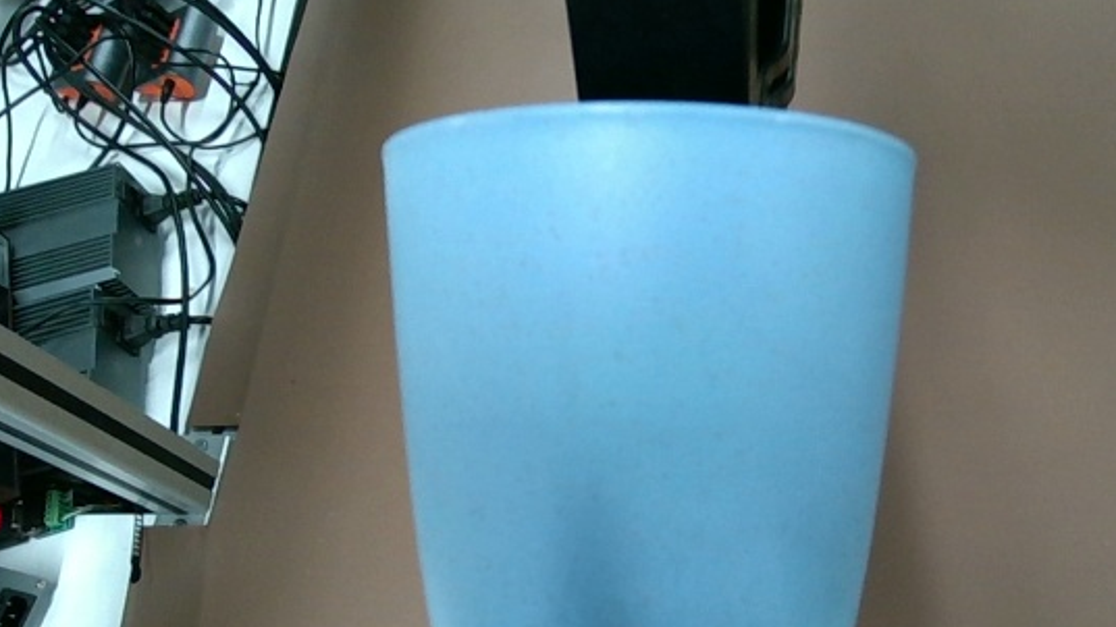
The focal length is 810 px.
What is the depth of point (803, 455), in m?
0.117
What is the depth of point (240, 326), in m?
0.624
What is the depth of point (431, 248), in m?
0.114
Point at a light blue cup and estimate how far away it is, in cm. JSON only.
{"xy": [649, 291], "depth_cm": 10.4}
